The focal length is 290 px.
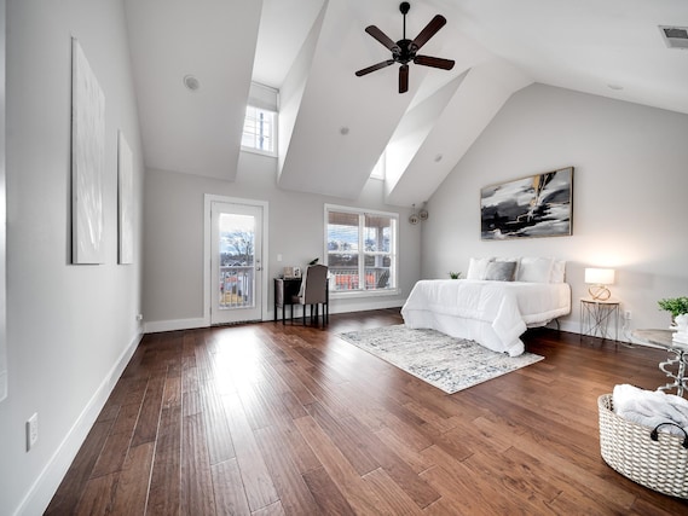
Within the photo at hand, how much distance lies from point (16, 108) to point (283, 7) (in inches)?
135

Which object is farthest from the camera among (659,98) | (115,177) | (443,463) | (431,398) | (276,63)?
(276,63)

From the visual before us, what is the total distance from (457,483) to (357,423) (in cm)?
69

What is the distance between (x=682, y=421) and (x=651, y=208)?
3533mm

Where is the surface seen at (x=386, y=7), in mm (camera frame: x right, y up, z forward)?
(490, 2821, 3218)

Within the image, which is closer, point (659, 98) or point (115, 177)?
point (115, 177)

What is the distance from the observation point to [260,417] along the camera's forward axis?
196cm

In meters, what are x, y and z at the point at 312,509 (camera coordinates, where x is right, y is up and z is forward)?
(-0.13, -1.06, 1.22)

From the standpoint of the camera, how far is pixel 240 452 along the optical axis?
1607 mm

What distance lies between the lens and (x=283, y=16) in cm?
361

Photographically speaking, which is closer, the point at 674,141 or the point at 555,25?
the point at 555,25

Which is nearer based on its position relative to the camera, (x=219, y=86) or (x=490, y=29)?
(x=490, y=29)

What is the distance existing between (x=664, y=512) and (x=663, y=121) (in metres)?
4.41

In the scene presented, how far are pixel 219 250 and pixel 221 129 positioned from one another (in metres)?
1.84

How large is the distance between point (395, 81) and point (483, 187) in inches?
104

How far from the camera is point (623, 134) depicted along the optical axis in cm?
367

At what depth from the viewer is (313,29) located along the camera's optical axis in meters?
3.75

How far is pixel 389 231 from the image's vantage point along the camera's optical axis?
21.9 ft

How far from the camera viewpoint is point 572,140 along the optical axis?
13.7 ft

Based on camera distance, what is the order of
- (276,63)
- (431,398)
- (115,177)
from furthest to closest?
1. (276,63)
2. (115,177)
3. (431,398)

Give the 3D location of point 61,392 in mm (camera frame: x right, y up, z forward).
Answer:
(-1372, -655, 1491)

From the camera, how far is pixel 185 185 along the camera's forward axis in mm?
4598

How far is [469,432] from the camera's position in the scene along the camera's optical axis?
1722mm
